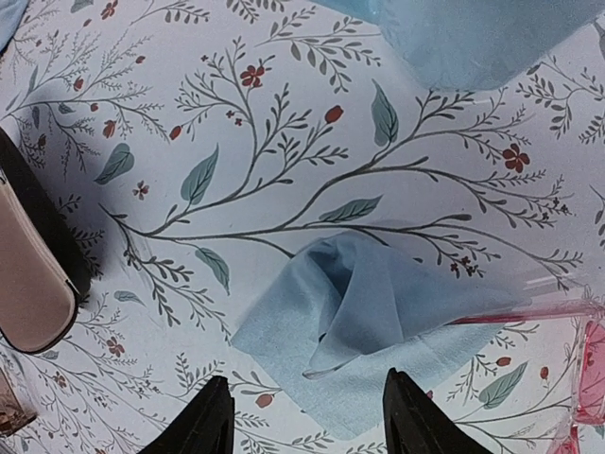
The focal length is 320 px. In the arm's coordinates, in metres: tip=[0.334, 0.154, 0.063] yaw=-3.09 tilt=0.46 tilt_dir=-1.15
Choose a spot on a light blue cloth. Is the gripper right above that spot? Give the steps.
Light blue cloth: pixel (350, 288)
Where the gripper would land: (327, 335)
Error right in the image ≈ 0.011 m
Error up in the image ≈ 0.024 m
Image right, in the arm's axes = (cos(yaw), sin(yaw)) = (cos(-3.09), sin(-3.09)) = (-0.999, -0.052)
Image up, in the arm's axes = (-sin(yaw), cos(yaw)) = (0.052, -0.999)
Move = error right · image right + error up · image up = 0.011 · (-0.999, -0.052) + 0.024 · (0.052, -0.999) = (-0.010, -0.025) m
Goal = tip + move = (0.334, 0.154) + (-0.010, -0.025) = (0.324, 0.129) m
Distance to move = √((-0.010)² + (-0.025)²) = 0.027 m
Lined up (within 0.02 m)? 0.027 ≥ 0.02, so no
